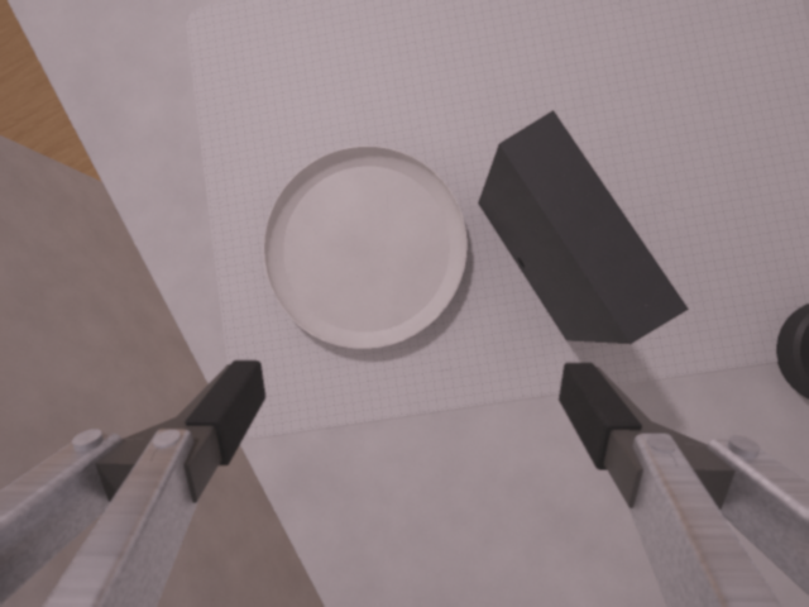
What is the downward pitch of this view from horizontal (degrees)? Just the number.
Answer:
85
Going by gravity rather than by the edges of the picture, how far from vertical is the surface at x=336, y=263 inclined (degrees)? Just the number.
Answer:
90
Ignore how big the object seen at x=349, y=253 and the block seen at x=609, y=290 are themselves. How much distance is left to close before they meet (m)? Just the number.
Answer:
0.02
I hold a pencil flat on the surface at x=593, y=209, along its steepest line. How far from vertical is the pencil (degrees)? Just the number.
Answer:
90
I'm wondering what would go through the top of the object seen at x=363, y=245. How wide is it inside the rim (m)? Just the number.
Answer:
0.18
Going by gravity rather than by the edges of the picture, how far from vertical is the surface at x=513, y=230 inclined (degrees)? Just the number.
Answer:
0
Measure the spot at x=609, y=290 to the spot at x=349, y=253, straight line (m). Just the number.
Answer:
0.22
